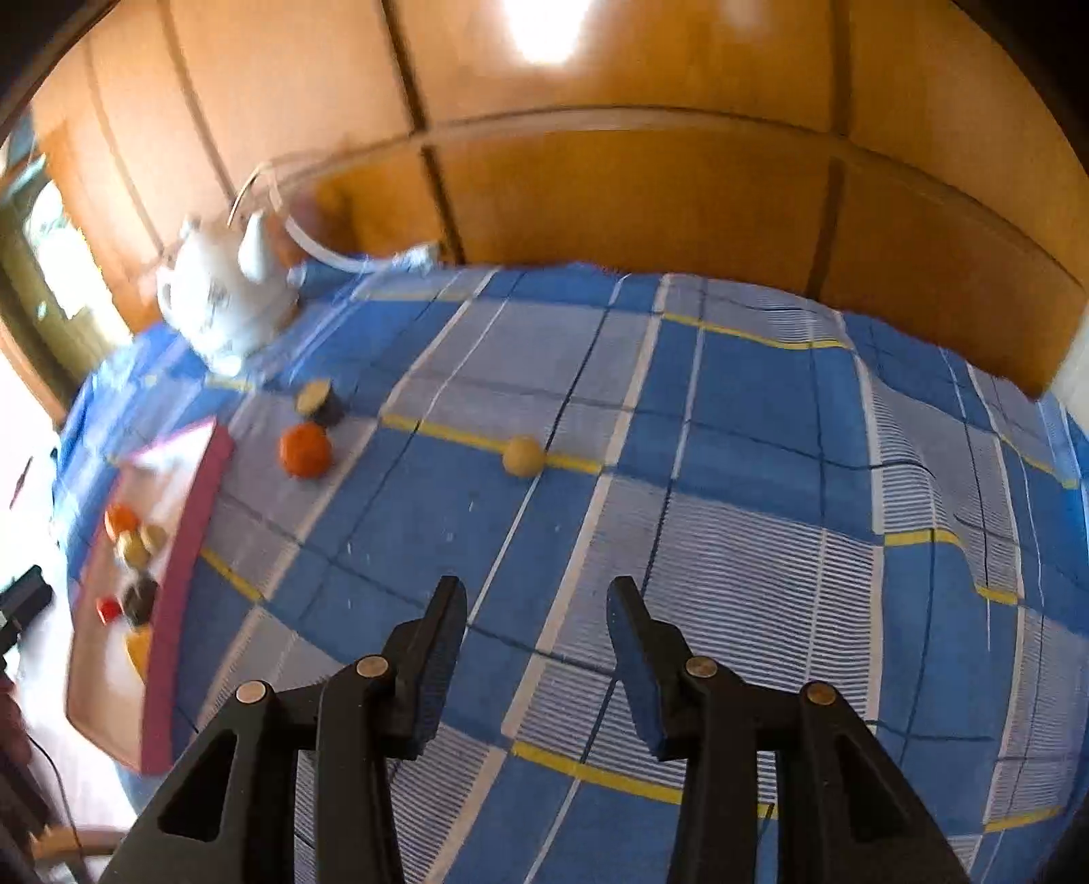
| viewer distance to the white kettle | 0.33 m. |
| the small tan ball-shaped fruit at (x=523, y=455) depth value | 0.24 m. |
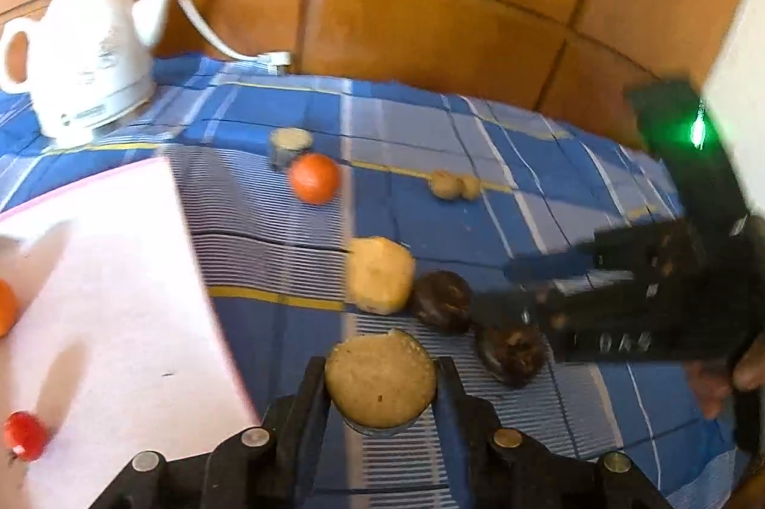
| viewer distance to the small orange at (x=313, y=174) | 0.26 m. |
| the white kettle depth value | 0.23 m. |
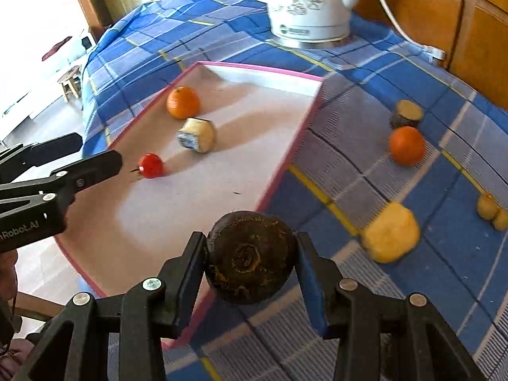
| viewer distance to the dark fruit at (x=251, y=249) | 0.10 m. |
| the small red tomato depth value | 0.23 m. |
